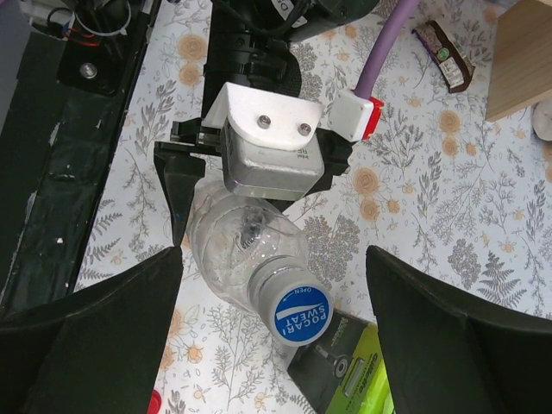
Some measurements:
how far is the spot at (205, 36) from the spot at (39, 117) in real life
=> As the crow flies, the spot at (39, 117) to the spot at (205, 36) is 236mm.
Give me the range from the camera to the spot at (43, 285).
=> From the lens, the spot at (43, 285) is about 388mm away.
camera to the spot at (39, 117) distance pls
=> The range from the camera to the spot at (39, 117) is 406mm.
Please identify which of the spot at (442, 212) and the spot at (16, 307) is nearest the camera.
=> Of the spot at (442, 212) and the spot at (16, 307), the shallower in depth is the spot at (16, 307).
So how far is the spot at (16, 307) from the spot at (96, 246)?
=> The estimated distance from the spot at (96, 246) to the spot at (16, 307) is 106mm.
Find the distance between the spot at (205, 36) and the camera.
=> The estimated depth of the spot at (205, 36) from the camera is 464mm.
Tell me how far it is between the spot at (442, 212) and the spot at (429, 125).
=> Taking depth into account, the spot at (442, 212) and the spot at (429, 125) are 137mm apart.
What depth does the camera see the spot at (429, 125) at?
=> The distance from the camera to the spot at (429, 125) is 526mm.
